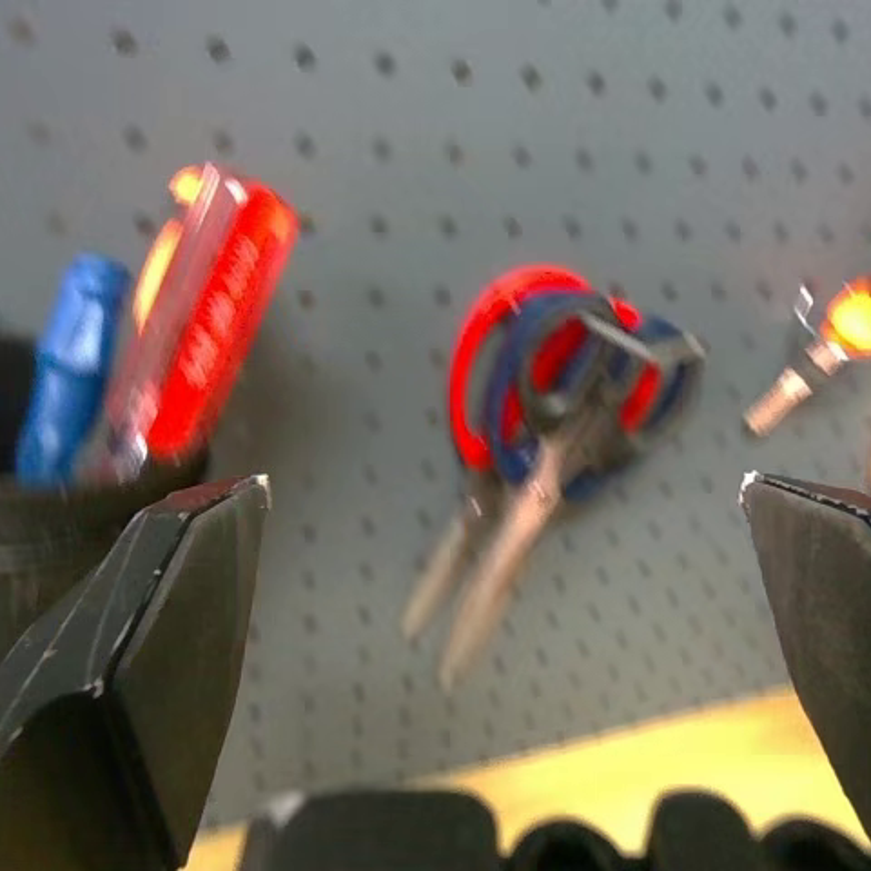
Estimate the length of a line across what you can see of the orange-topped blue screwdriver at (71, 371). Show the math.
Real size ~ 2.0 cm
Endpoints: (34, 363), (107, 380)
Size in pixels = sqrt((107 - 34)**2 + (380 - 363)**2) = 75 px
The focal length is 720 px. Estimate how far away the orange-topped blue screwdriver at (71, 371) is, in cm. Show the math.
Distance = focal length * real size / size in pixels = 720 * 2.0 / 75 = 19.2 cm
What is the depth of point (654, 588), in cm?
36.3
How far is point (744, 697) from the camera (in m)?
0.435
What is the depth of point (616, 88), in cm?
24.1
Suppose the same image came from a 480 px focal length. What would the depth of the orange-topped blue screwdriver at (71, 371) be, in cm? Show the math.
Distance = focal length * real size / size in pixels = 480 * 2.0 / 75 = 12.8 cm
